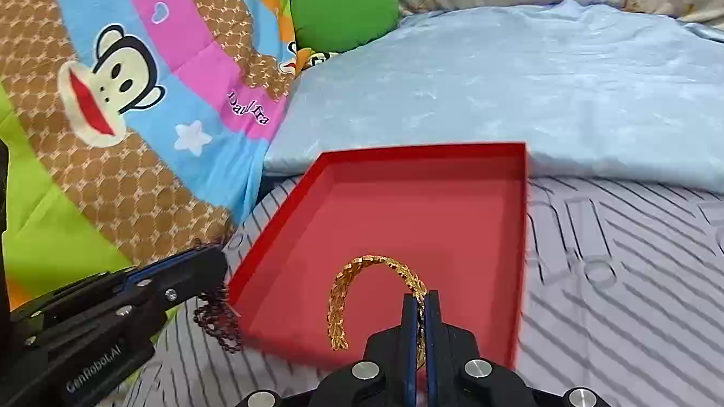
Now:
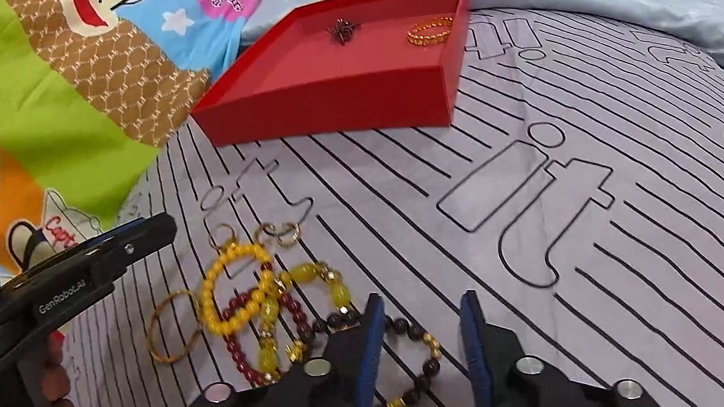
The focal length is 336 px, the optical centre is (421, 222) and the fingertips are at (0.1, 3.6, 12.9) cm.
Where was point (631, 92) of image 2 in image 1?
[700, 332]
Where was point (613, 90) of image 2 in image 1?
[681, 334]
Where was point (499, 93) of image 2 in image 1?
[563, 351]
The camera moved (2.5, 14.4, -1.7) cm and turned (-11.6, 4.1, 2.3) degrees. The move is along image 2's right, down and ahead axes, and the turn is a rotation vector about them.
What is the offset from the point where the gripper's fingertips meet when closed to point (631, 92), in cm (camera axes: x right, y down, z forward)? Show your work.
Same point in image 1: (700, 332)
Lens distortion: too large to triangulate
Estimated depth ≈ 22.5 cm
Right of the camera ≈ 17.6 cm
Down from the camera ≈ -10.8 cm
From the fingertips = (right, down, depth) - fingertips = (17.6, -10.8, 22.5) - (0.1, 3.6, 12.9) = (17.5, -14.4, 9.6) cm
Would closing now pinch that exact spot? no
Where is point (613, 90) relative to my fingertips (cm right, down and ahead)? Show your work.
Same point in image 1: (681, 334)
Lens distortion: too large to triangulate
Estimated depth ≈ 22.9 cm
Right of the camera ≈ 15.9 cm
Down from the camera ≈ -10.8 cm
From the fingertips = (right, down, depth) - fingertips = (15.9, -10.8, 22.9) - (0.1, 3.6, 12.9) = (15.8, -14.4, 10.0) cm
Would closing now pinch that exact spot? no
